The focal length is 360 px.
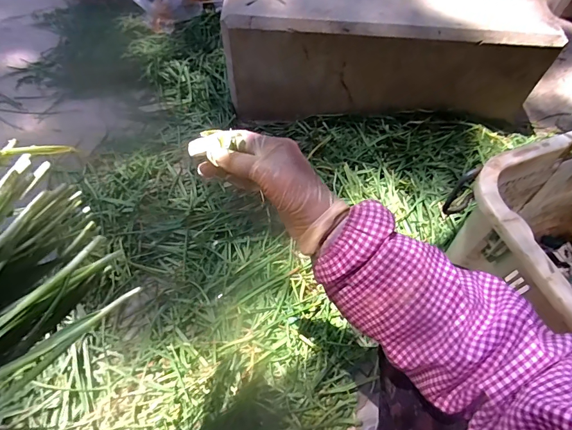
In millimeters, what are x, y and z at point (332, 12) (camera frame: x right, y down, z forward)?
(99, -429, 749)

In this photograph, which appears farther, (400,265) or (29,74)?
(29,74)

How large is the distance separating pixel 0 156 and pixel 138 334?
1.854 feet

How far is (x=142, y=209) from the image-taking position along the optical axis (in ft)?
2.730

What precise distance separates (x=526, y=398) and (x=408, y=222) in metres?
0.584

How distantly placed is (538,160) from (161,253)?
71.1cm

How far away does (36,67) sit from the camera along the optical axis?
44.08 inches

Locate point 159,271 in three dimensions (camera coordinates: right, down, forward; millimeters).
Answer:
(-258, 115, 778)

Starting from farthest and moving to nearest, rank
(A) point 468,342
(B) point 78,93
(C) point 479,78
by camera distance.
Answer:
(B) point 78,93 → (C) point 479,78 → (A) point 468,342

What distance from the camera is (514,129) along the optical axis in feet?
3.082

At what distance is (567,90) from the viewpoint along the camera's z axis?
0.989 m

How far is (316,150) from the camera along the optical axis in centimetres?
91.9

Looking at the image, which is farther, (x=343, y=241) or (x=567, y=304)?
(x=567, y=304)

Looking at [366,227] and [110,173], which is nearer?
[366,227]

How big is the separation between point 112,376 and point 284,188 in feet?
1.865

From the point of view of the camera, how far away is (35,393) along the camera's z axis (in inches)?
26.21

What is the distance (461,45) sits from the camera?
80.3 centimetres

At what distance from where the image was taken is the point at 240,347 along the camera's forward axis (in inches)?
25.95

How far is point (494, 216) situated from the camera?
441 mm

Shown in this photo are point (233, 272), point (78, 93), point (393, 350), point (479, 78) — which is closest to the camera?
point (393, 350)

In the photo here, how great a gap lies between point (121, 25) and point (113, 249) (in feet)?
2.453

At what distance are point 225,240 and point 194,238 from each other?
0.066 m

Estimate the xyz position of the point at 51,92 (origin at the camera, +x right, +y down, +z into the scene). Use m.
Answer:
(-0.664, -0.349, 1.072)
